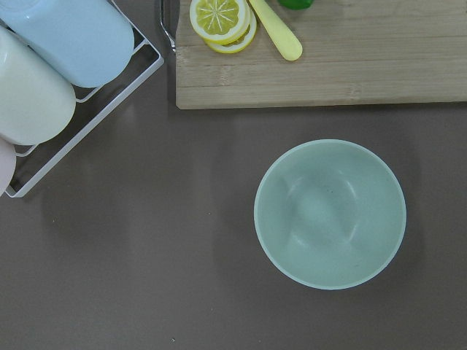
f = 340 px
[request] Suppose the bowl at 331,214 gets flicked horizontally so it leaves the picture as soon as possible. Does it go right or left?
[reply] Right.
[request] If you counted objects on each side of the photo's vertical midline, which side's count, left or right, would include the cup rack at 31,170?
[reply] Left.
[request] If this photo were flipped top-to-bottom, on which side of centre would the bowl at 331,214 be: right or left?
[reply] Right.
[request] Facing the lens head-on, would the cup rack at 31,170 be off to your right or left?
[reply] Right.
